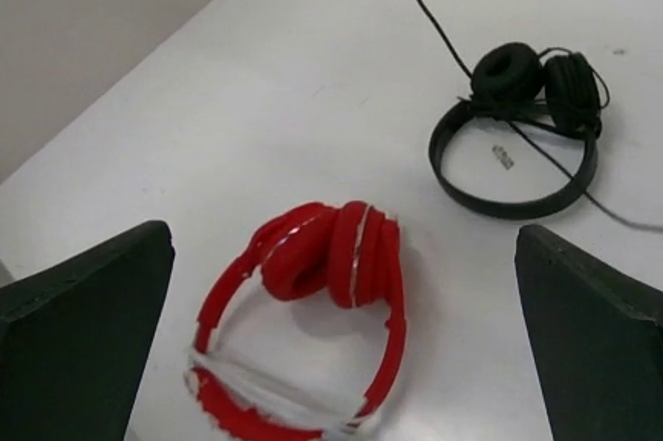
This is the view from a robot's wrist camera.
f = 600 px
Question: Do we move right or left to line up with the headphones at (509, 80)? Reply in plain English.
Answer: Hmm, right.

Question: What's the depth to the headphones at (509, 80), in centimetres? Reply in plain English.
Answer: 54.6 centimetres or so.

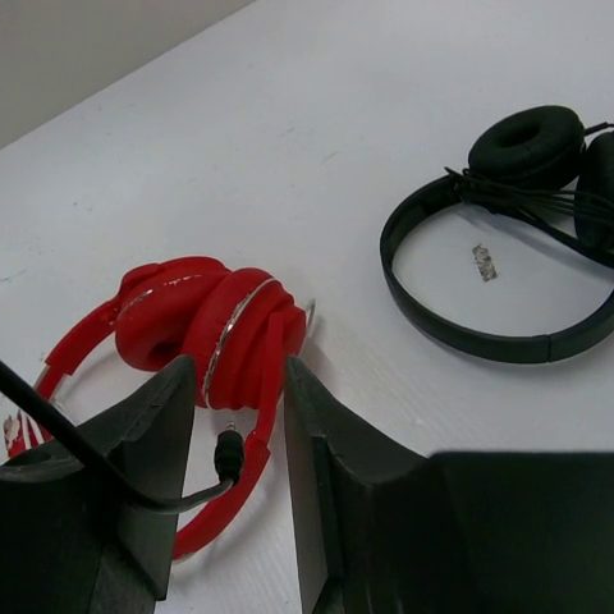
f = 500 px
Question: Do we move right or left to line up with the headphones at (534, 152)? Reply in plain English.
Answer: Hmm, right.

Question: What's the depth to the headphones at (534, 152), in centimetres? Reply in plain English.
Answer: 30.5 centimetres or so.

